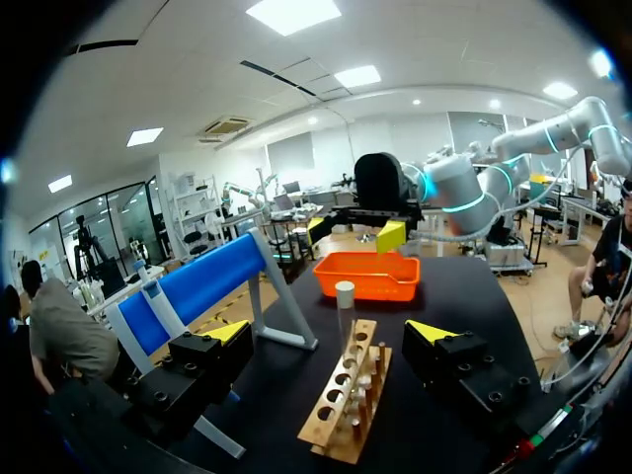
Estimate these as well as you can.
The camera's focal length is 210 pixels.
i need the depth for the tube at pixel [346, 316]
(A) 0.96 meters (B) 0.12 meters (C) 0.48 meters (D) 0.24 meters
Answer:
D
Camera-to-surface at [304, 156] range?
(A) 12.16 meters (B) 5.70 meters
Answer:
B
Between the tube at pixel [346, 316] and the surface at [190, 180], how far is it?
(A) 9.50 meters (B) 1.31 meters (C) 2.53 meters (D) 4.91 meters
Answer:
D
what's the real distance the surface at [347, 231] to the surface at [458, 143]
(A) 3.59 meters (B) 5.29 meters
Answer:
A
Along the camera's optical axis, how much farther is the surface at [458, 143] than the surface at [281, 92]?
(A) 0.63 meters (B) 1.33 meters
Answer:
B
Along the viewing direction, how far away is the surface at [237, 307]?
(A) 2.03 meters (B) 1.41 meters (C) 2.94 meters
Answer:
A
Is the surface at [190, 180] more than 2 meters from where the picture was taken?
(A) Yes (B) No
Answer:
A
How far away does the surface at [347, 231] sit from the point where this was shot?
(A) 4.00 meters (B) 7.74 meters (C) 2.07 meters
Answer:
A
